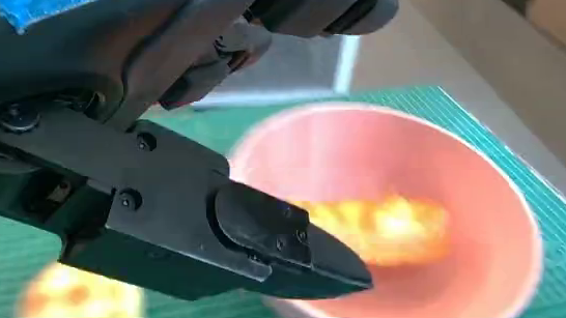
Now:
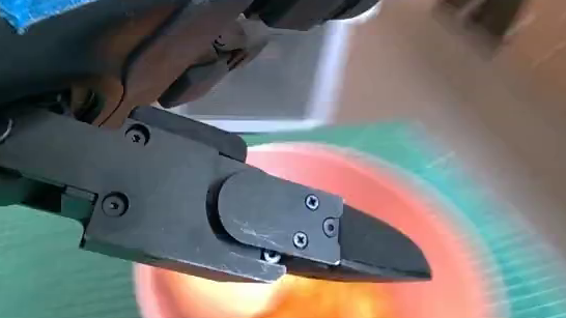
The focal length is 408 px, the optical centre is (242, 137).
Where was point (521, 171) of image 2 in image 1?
[547, 131]
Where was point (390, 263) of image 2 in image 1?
moved
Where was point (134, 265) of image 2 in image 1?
hidden
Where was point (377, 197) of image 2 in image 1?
[421, 150]
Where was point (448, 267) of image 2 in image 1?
[492, 209]
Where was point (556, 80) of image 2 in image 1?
out of view
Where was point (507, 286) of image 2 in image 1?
[543, 230]
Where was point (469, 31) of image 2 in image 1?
out of view
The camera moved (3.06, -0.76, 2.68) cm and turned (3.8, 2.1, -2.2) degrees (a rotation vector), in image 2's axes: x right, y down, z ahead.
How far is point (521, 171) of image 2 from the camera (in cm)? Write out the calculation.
Match in image 1: (547, 131)
Lens distortion: small
Corrected for the turn = (547, 131) rotated by (-3.8, -2.1, 2.2) degrees = (524, 169)
Parallax in x = 524 - 521 = 3 px, too small to triangulate
Depth: about 157.4 cm
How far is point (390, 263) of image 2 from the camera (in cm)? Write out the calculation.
Match in image 1: it moved, so can't triangulate
Depth: about 10.9 cm
